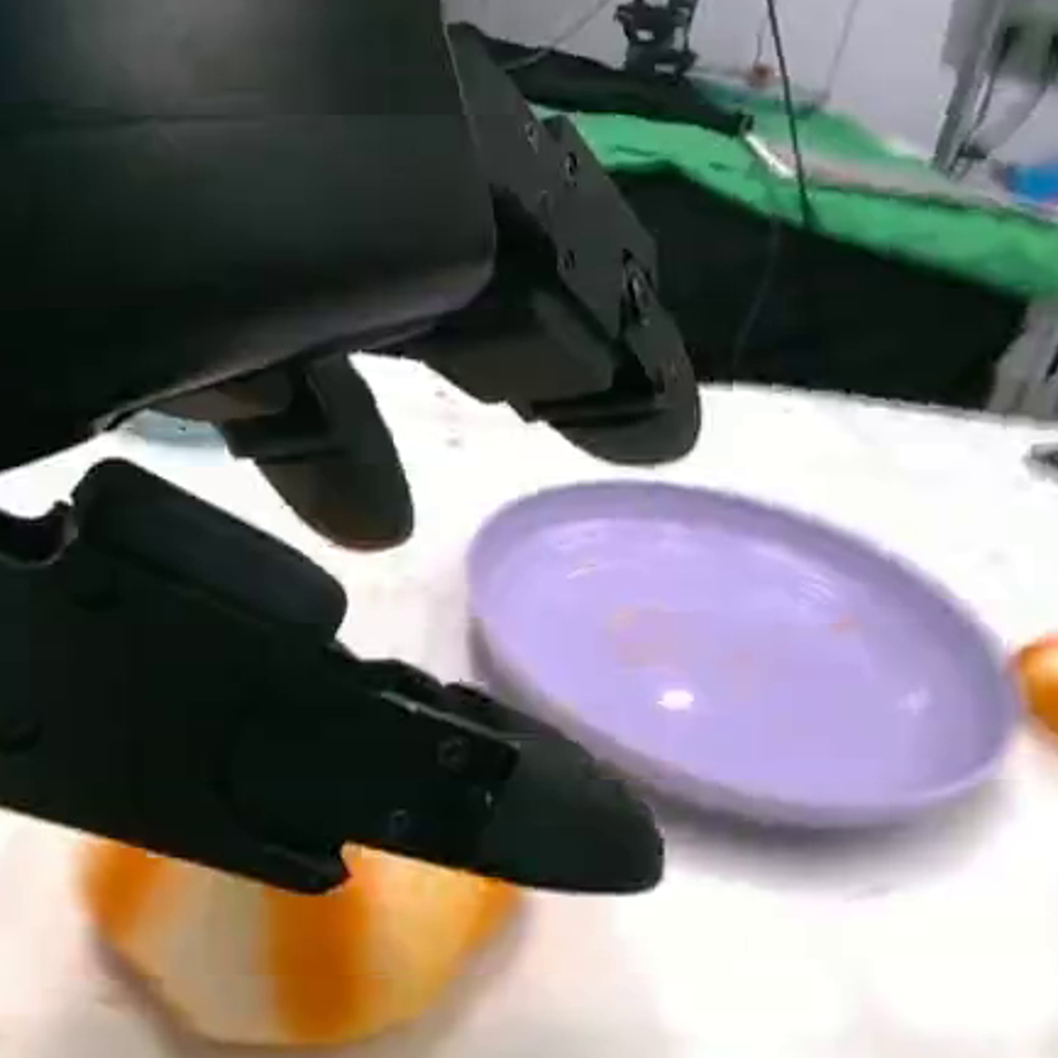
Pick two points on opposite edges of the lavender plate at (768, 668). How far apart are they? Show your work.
True span ≈ 18.7 cm
Opposite edges: (470, 567), (1006, 746)
Span in the image = √((1006 − 470)² + (746 − 567)²) = 565 px
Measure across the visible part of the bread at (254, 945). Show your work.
True span ≈ 8.3 cm
Opposite edges: (106, 940), (472, 953)
Span in the image = √((472 − 106)² + (953 − 940)²) = 366 px
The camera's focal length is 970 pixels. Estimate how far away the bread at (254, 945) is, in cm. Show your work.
Distance = focal length × true span / span in the image = 970 × 8.3 / 366 = 22.0 cm
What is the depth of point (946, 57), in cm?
167.4
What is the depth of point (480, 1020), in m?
0.222
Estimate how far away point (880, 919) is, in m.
0.270
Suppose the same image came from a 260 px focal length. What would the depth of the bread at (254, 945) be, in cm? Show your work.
Distance = focal length × true span / span in the image = 260 × 8.3 / 366 = 5.9 cm
